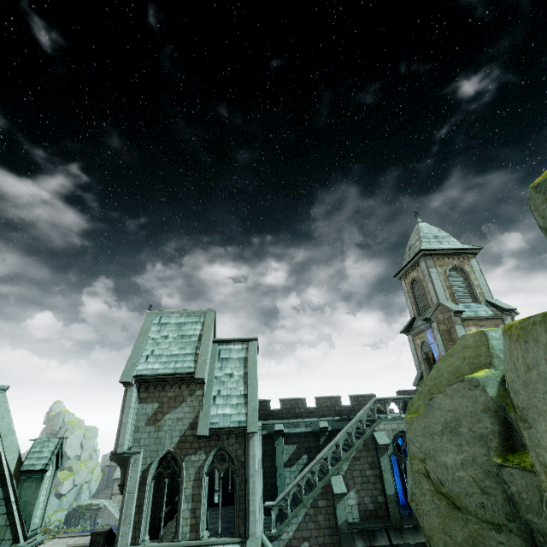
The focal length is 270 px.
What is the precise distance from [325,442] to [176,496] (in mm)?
14134

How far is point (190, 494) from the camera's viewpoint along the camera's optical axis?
15859 millimetres

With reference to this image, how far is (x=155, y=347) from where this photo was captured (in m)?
20.0

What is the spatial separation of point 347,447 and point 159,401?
42.4 feet

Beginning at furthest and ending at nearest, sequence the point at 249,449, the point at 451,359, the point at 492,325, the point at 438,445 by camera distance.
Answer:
the point at 492,325 → the point at 249,449 → the point at 451,359 → the point at 438,445

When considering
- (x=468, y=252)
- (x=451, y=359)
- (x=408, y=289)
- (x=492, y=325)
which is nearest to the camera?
(x=451, y=359)

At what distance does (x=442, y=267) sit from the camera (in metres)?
24.5

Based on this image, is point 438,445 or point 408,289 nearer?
point 438,445

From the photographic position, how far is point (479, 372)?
8.47m

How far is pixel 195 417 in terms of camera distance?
1762cm

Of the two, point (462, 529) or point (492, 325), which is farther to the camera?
point (492, 325)

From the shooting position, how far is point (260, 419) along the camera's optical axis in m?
23.7

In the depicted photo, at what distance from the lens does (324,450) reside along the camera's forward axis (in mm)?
17422

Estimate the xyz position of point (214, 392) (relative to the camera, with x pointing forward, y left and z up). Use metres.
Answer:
(18.84, 4.03, -8.21)

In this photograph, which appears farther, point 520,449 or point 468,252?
point 468,252

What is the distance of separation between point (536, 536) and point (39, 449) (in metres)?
17.6

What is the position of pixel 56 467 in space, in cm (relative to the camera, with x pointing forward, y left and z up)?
(1260, 998, -896)

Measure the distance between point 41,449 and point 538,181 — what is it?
62.3 feet

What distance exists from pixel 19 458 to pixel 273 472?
14.4 meters

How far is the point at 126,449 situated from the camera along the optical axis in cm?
1652

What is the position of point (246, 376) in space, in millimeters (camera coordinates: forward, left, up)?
(19859, 1955, -7478)

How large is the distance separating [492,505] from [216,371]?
16550 millimetres

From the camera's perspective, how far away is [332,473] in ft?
55.5
